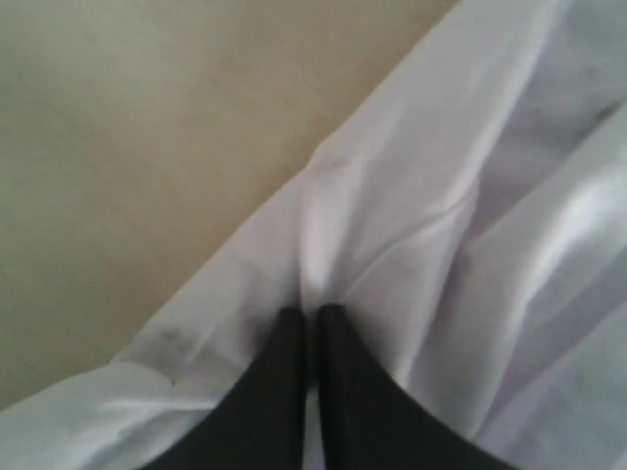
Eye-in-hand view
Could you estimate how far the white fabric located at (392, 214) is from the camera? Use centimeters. 10.8 centimeters.
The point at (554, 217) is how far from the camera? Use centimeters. 10.7 centimeters.
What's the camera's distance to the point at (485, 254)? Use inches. 4.3 inches.
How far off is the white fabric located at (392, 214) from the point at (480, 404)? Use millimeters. 48 millimeters.
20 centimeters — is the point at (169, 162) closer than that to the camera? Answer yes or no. Yes.
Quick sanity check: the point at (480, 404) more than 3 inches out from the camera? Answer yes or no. Yes.
